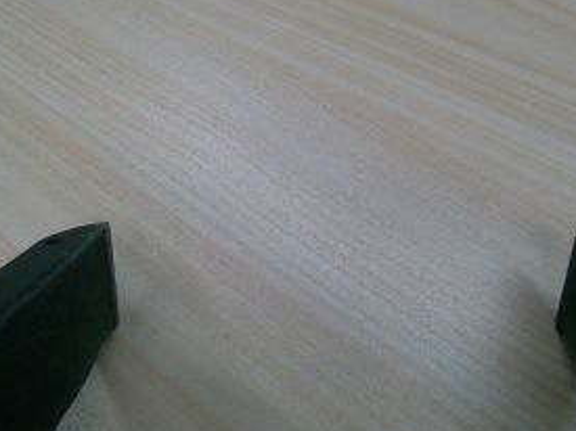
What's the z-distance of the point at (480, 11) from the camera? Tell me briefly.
The camera is 0.14m from the point at (480, 11).
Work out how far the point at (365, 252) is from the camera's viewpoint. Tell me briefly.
I'd estimate 0.11m.
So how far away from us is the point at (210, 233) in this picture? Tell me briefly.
0.11m from the camera.
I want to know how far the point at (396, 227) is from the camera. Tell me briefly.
0.11m or so.
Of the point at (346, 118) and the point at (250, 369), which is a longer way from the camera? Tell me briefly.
The farther one is the point at (346, 118).
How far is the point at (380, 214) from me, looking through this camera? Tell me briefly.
About 0.11m.
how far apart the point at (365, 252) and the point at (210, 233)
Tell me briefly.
Somewhere around 0.04m.
